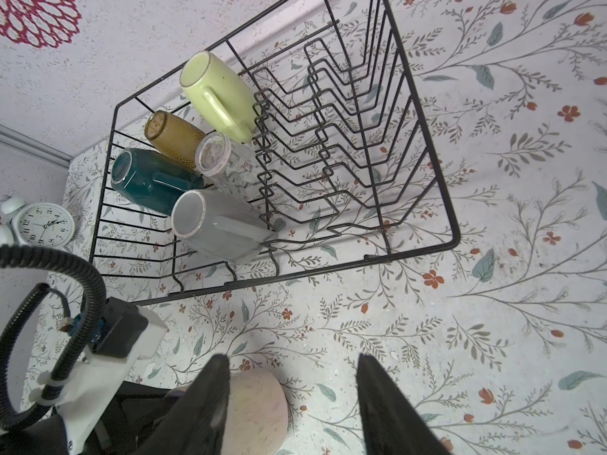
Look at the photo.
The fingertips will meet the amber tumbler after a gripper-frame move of 19.6 centimetres to the left, 1.8 centimetres up and 36.8 centimetres forward.
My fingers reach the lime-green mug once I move 10.8 centimetres to the left, 7.8 centimetres up and 33.2 centimetres forward.
